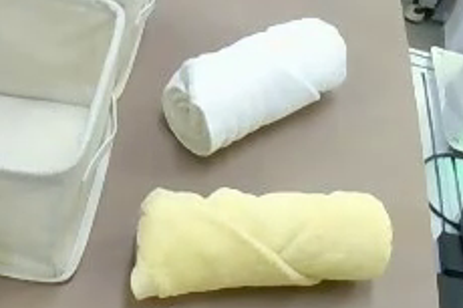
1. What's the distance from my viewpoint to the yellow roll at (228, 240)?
Looking through the camera, the yellow roll at (228, 240) is about 57.3 cm away.
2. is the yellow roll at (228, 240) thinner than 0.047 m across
no
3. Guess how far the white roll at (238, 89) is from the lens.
The depth of the white roll at (238, 89) is 68.1 cm.
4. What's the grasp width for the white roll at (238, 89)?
Side to side, the width of the white roll at (238, 89) is about 8.5 cm.
